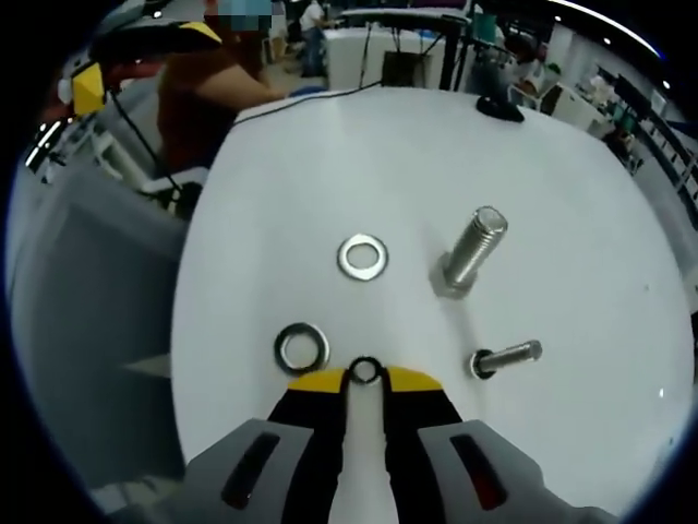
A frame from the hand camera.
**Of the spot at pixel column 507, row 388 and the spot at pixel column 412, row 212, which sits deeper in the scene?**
the spot at pixel column 412, row 212

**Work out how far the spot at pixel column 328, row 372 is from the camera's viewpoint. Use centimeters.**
9.4 centimetres

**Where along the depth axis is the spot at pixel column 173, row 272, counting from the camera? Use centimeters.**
20.4 centimetres

